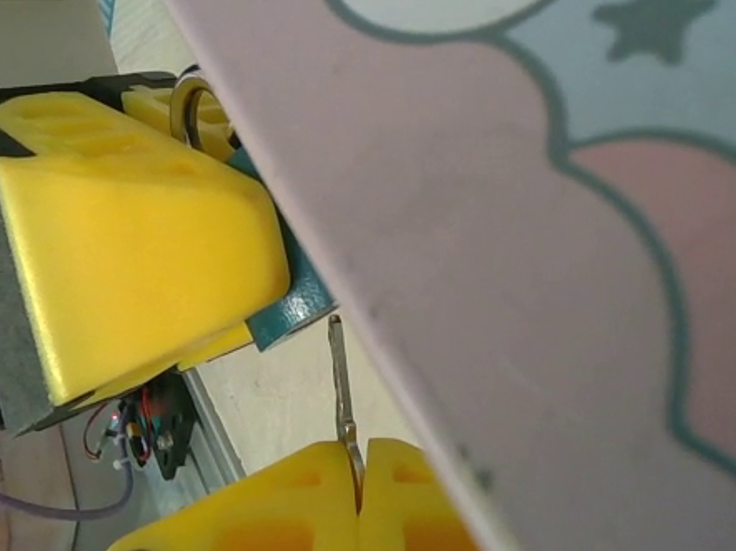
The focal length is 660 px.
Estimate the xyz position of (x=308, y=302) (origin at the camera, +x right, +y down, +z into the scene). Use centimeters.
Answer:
(-0.8, 0.4, 8.9)

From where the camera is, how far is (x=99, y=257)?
0.278 ft

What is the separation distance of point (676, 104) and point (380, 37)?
0.079ft

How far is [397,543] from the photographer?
0.221 ft

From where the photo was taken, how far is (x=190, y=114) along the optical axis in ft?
0.336

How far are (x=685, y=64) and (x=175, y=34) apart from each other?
0.461 metres

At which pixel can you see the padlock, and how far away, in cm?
(292, 305), 9.0 cm

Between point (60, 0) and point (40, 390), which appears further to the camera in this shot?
point (60, 0)

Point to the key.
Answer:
(342, 388)

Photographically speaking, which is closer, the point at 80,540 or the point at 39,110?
the point at 39,110

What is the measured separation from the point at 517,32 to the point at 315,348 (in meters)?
0.263

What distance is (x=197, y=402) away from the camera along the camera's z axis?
1.420ft

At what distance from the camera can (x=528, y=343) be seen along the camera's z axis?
0.048 meters

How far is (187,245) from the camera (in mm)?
84

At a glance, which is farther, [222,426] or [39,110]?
[222,426]

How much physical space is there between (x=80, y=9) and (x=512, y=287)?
0.132 meters

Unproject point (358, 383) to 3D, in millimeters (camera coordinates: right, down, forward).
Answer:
(-4, 45, 278)

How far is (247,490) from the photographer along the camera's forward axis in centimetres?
7.8

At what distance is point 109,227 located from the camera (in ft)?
0.275
